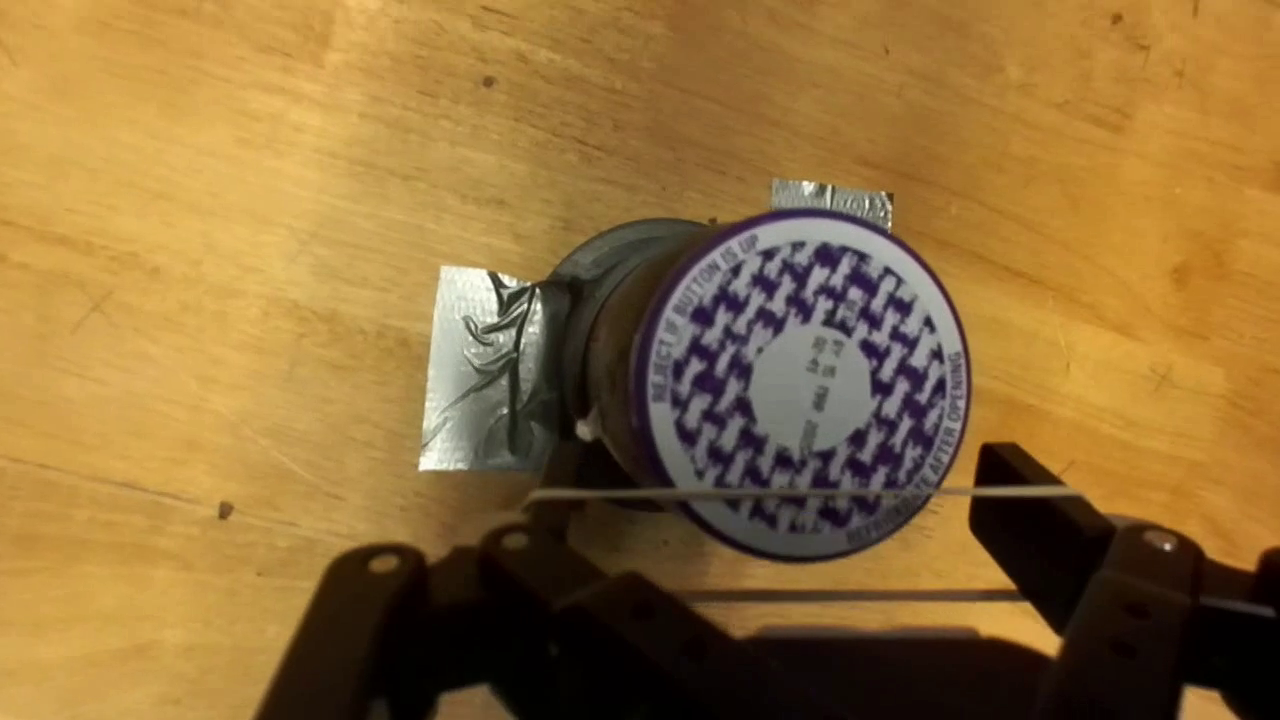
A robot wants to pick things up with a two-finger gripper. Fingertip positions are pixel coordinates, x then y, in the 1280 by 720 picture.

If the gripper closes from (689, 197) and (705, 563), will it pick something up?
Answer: Yes

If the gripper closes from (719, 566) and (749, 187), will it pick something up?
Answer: Yes

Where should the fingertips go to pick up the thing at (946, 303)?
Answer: [[723, 571], [790, 185]]

